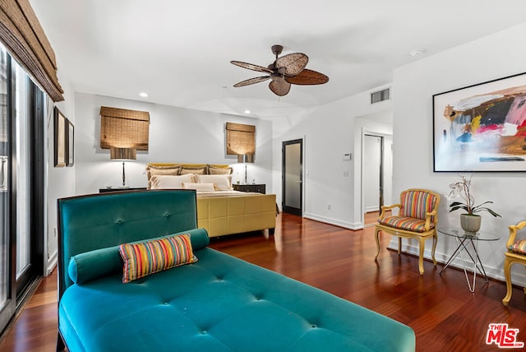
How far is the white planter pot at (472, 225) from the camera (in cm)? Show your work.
Endpoints: (460, 222), (481, 222)
Physical span ≈ 21.1 cm
Apparent span = 481 - 460 = 21 px
Focal length ≈ 260 px
Distance from the camera = focal length · physical span / apparent span = 260 · 21.1 / 21 = 261.2 cm
